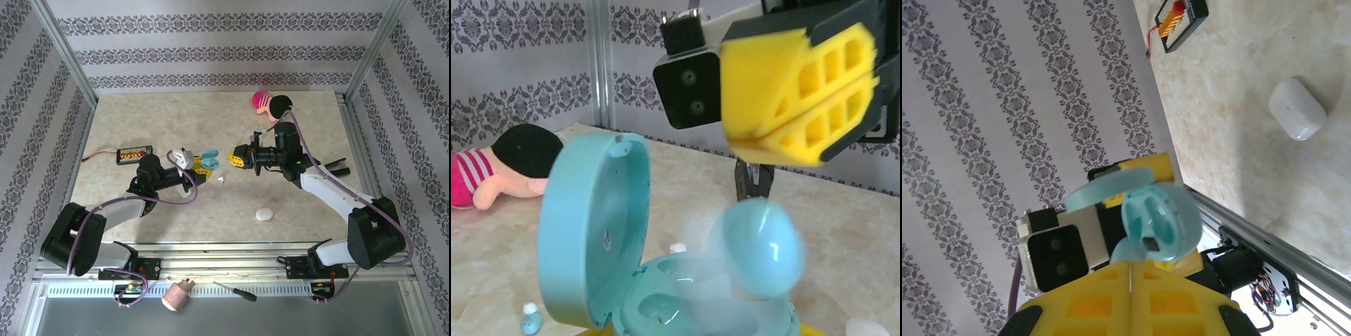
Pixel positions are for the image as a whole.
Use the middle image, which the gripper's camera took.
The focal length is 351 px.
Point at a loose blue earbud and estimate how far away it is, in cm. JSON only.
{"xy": [529, 321], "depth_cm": 30.5}
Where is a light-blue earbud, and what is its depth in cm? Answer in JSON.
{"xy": [761, 246], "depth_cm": 7.9}
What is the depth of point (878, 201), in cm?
58.2
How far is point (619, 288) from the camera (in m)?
0.084
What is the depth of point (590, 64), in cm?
77.4
